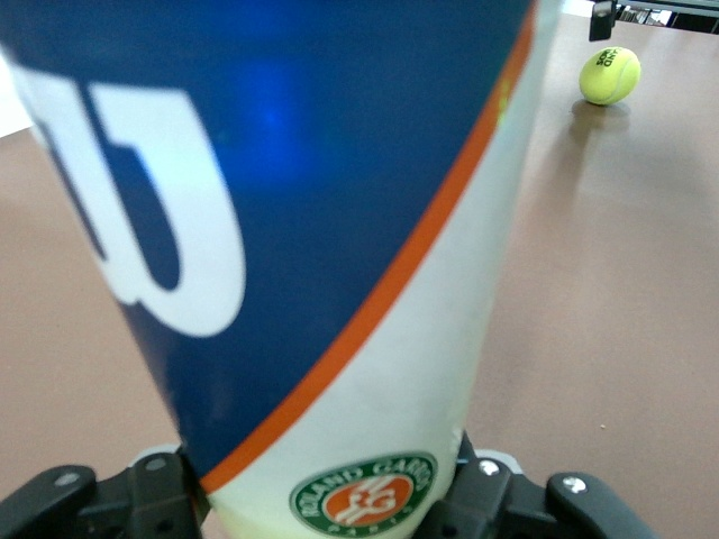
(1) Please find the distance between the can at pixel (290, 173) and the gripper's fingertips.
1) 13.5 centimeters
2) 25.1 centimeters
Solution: 1)
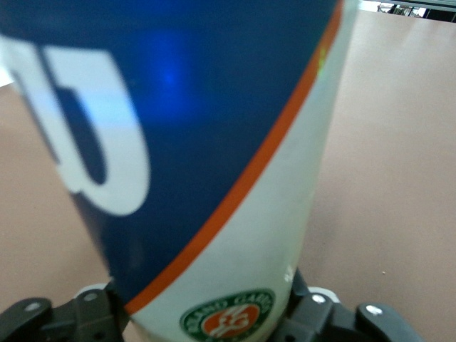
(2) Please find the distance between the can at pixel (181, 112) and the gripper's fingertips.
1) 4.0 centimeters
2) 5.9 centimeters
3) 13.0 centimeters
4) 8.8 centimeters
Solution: 3)
